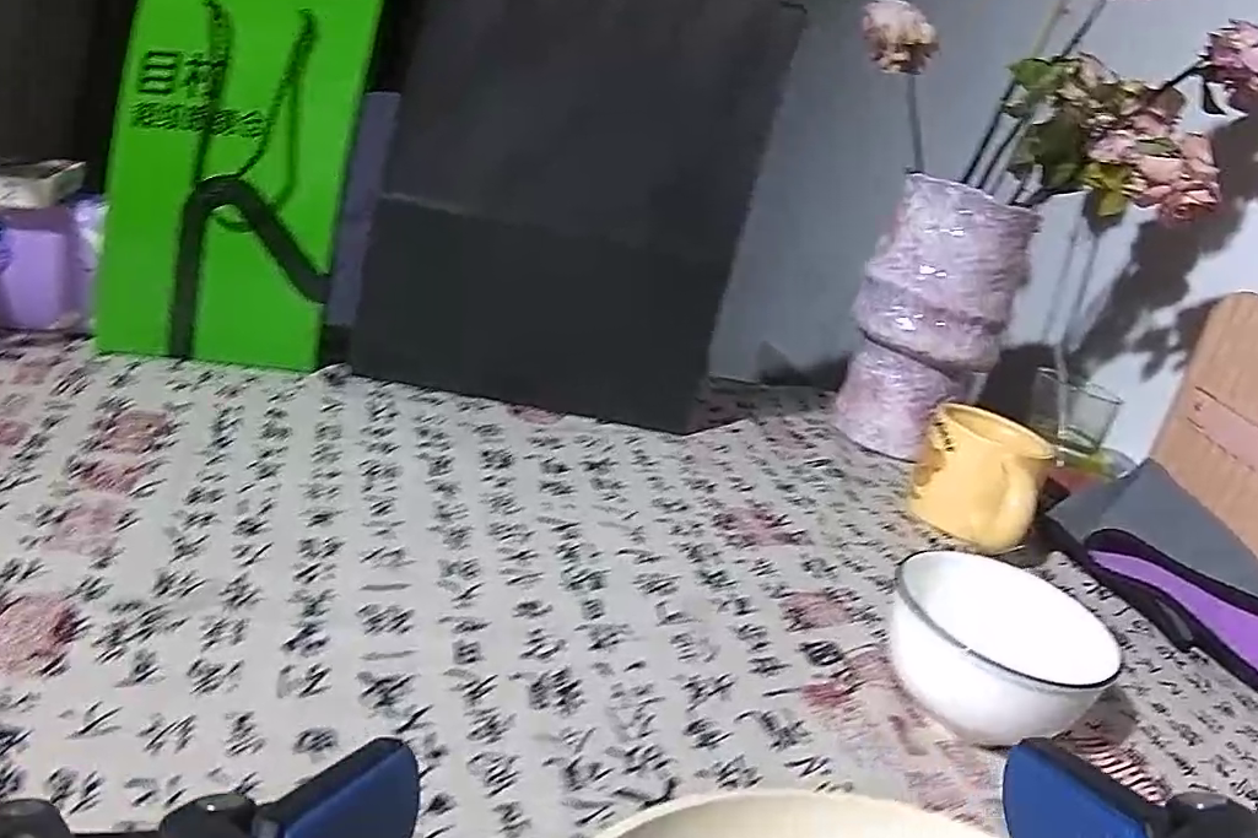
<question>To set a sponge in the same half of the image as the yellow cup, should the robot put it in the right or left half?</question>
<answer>right</answer>
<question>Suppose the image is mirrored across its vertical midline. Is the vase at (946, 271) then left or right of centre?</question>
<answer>left</answer>
